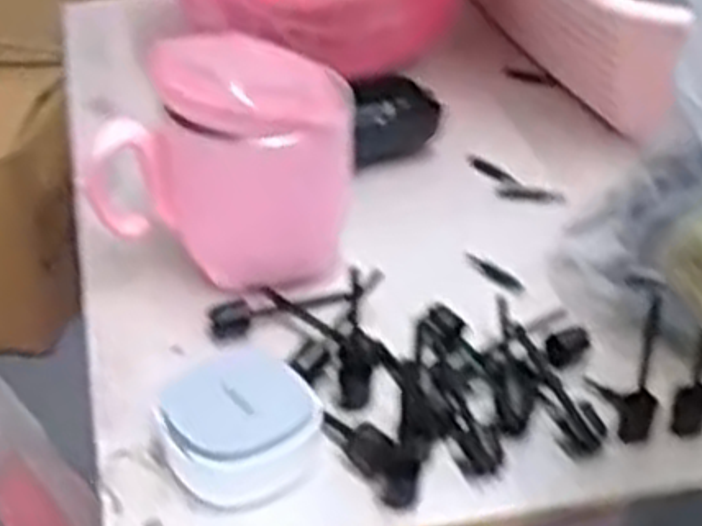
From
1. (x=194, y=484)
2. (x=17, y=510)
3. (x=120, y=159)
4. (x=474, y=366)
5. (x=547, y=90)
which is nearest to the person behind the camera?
(x=194, y=484)

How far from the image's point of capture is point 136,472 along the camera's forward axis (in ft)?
1.470

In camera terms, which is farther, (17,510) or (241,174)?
(17,510)

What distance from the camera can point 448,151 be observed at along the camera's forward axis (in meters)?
0.625

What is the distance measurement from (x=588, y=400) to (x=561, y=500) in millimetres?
49

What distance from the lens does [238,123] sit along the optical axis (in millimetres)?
491

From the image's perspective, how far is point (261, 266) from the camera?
545 mm

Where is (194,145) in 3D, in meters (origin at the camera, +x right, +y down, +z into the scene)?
(-0.064, -0.048, 0.501)

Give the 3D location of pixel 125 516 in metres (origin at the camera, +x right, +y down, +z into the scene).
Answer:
(-0.080, 0.090, 0.431)

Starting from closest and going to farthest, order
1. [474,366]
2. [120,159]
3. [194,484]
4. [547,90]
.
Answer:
[194,484], [474,366], [120,159], [547,90]

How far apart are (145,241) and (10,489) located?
0.561m

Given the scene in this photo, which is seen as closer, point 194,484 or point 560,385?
point 194,484

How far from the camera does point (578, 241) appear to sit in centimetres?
53.5

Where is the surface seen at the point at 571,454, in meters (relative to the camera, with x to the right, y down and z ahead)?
(0.082, 0.071, 0.456)

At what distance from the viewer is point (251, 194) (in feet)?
1.701

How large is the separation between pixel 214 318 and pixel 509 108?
220mm

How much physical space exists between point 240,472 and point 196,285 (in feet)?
0.363

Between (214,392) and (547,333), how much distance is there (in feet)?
0.463

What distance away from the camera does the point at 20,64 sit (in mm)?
1454

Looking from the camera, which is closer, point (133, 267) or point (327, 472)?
point (327, 472)

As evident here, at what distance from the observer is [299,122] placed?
19.22 inches

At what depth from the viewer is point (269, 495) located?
0.440 meters

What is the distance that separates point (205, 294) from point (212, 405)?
80 millimetres
